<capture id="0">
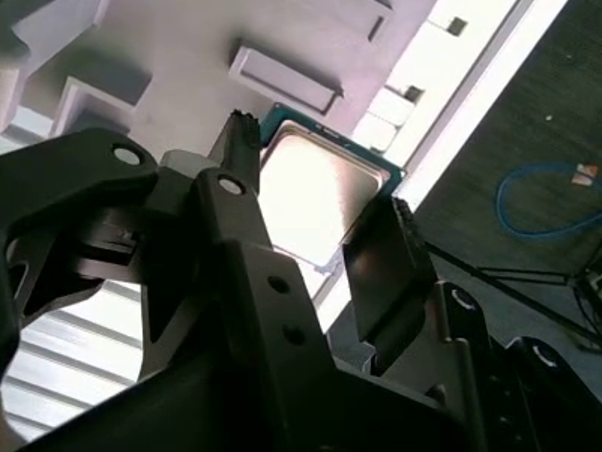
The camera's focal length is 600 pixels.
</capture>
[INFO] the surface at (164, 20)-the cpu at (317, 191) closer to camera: The cpu at (317, 191)
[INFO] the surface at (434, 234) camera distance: 1386 millimeters
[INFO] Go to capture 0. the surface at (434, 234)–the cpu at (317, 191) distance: 1273 millimeters
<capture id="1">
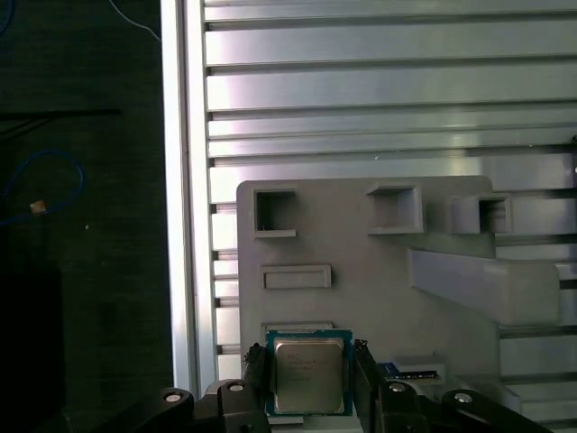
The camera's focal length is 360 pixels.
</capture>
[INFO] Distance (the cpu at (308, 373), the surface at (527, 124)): 302 millimeters
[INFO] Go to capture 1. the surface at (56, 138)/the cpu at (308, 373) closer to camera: The cpu at (308, 373)
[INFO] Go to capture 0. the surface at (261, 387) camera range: 70 millimeters
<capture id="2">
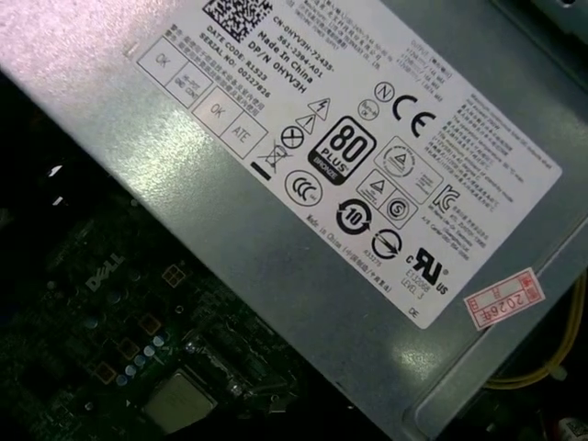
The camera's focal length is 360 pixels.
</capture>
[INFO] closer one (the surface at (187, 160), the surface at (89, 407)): The surface at (187, 160)
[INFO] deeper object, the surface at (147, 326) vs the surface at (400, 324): The surface at (147, 326)
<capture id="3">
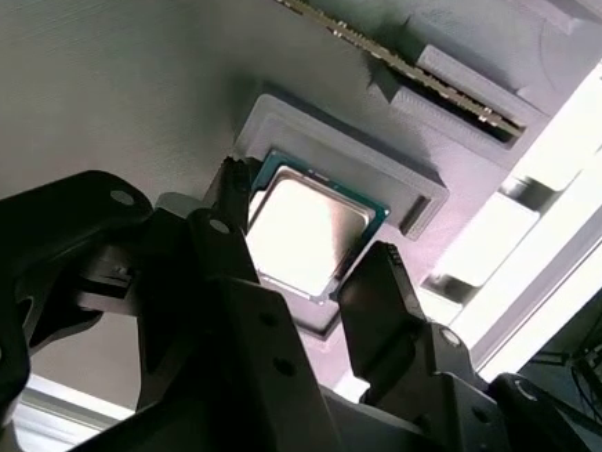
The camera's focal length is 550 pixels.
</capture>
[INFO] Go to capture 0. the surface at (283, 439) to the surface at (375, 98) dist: 275 millimeters
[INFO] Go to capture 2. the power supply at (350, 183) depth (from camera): 71 millimeters
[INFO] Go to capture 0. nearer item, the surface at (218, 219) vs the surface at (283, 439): The surface at (283, 439)
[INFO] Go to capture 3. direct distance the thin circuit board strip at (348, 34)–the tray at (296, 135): 30 millimeters
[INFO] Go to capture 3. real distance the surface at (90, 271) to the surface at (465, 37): 108 millimeters
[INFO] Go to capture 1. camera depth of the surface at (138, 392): 1153 millimeters
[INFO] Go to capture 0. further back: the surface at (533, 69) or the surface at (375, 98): The surface at (533, 69)
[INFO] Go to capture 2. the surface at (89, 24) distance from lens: 70 millimeters
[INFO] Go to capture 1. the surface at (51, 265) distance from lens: 1153 millimeters
